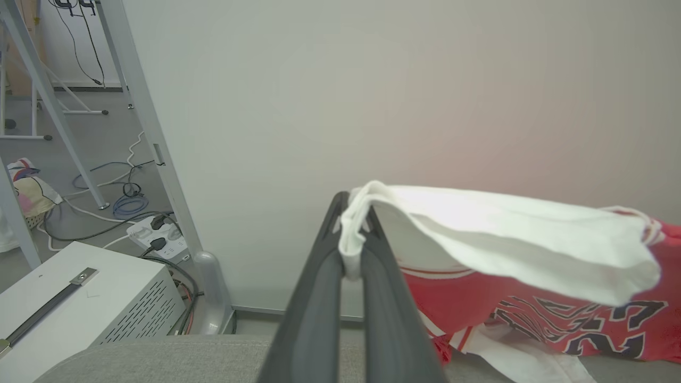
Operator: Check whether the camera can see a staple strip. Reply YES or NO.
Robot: NO.
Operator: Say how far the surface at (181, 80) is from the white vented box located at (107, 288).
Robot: Approximately 17.9 inches.
